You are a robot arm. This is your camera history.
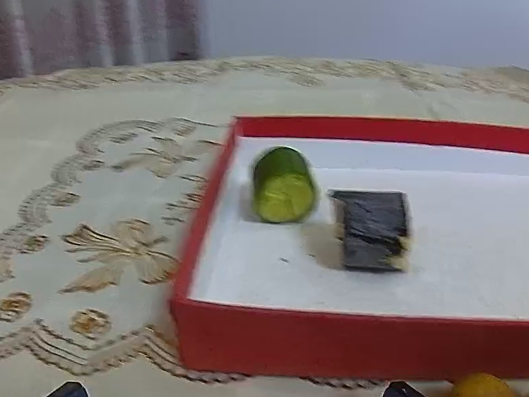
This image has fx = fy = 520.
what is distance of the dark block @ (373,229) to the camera 21.4 cm
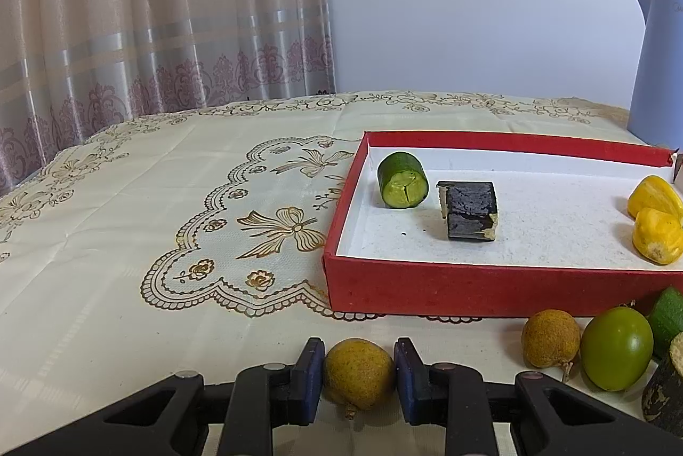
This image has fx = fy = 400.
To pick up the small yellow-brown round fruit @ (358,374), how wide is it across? 2.5 cm
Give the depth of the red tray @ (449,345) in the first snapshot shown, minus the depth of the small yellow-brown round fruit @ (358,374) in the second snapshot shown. 3.4 cm
